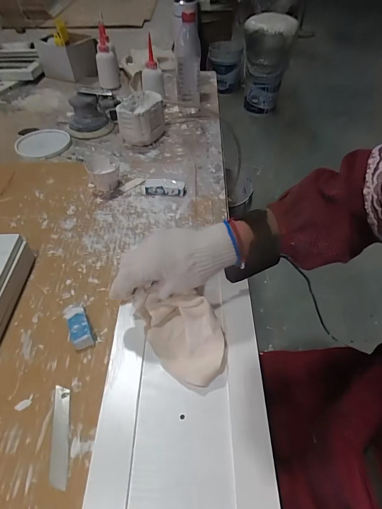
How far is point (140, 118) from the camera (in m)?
0.707
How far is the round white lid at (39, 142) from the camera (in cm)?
74.9
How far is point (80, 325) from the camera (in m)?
0.405
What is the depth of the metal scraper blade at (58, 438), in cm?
33.5
